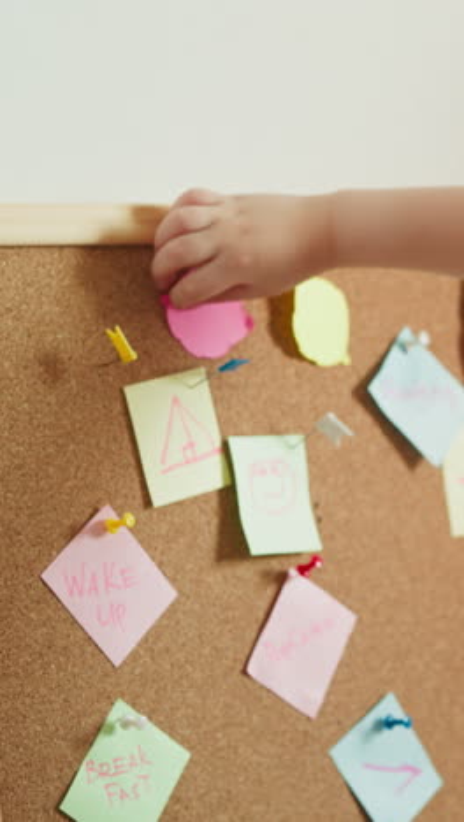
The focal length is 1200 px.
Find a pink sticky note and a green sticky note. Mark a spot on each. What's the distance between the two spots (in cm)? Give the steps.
Pink sticky note: pixel (109, 585), depth: about 47.5 cm
Green sticky note: pixel (178, 436), depth: about 49.6 cm
Difference in the image plane: about 6.4 cm
Depth difference = 49.6 - 47.5 = 2.1 cm
Distance = sqrt(difference in the image plane^2 + depth difference^2) = sqrt(6.4^2 + 2.1^2) = 6.7 cm
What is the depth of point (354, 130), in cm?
58.5
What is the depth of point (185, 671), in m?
0.490
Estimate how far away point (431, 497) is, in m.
0.572
